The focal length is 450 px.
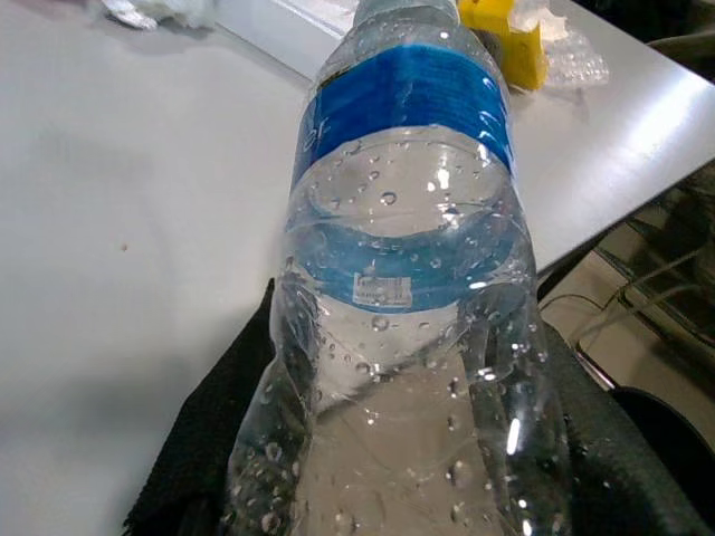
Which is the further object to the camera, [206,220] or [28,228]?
[206,220]

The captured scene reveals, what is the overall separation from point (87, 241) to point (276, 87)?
15.6 centimetres

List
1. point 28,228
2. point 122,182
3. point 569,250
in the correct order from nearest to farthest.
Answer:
point 28,228, point 122,182, point 569,250

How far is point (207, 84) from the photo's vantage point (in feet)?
0.82

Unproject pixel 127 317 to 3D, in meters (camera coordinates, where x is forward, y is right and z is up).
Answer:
(0.146, -0.074, -0.018)

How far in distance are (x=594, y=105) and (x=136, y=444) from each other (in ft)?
1.56

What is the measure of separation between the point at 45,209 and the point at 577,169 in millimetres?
333

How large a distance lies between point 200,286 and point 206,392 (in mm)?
100

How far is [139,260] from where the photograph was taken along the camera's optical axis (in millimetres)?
161

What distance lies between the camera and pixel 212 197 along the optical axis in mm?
193

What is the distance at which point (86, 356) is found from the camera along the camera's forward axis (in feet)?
0.44

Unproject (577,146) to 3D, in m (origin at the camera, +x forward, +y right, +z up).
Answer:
(0.365, 0.178, 0.094)

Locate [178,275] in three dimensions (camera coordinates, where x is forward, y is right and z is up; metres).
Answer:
(0.163, -0.065, -0.005)

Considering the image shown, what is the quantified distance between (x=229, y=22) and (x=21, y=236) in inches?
8.00

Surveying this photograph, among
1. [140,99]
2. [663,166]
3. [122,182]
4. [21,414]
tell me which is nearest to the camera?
[21,414]

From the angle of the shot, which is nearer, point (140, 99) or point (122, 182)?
point (122, 182)

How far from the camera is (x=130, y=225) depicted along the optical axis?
17.0 centimetres

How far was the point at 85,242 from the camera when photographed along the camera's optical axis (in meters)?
0.16

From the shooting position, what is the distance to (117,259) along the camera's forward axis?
159 mm

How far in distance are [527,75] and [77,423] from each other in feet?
1.25

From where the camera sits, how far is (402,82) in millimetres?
80

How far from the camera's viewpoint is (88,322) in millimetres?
141

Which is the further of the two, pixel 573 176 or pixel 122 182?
pixel 573 176
